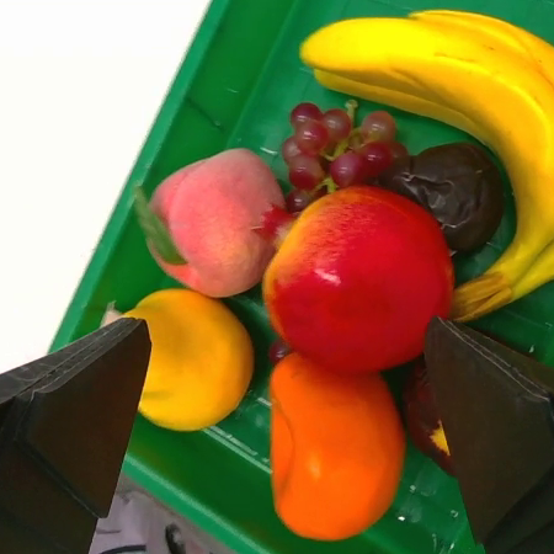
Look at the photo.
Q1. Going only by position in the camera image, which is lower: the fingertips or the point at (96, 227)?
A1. the fingertips

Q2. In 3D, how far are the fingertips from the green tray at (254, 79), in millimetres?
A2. 198 millimetres

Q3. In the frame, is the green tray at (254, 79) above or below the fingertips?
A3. above

